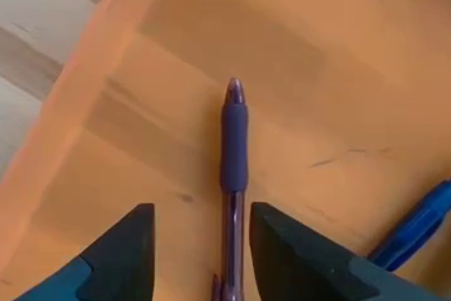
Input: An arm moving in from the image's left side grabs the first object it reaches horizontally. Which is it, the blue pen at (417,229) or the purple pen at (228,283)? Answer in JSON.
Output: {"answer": "the purple pen"}
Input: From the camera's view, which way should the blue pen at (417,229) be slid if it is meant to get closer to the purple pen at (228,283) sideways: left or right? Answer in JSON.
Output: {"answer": "left"}
